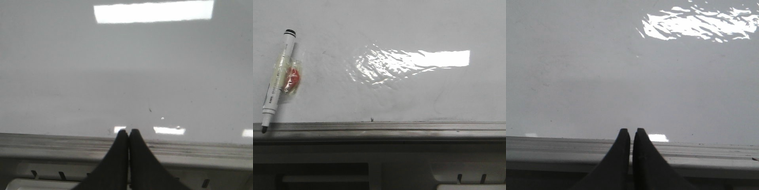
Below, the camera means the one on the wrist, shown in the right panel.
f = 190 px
Moving forward 2 inches along where it's aimed, does the hand stay short of the rail located at (553, 152)?
a) No b) Yes
a) No
What left-right shift would put the TCP in line with the rail located at (553, 152)?
a) 2.5 inches to the right b) 2.5 inches to the left
b) 2.5 inches to the left
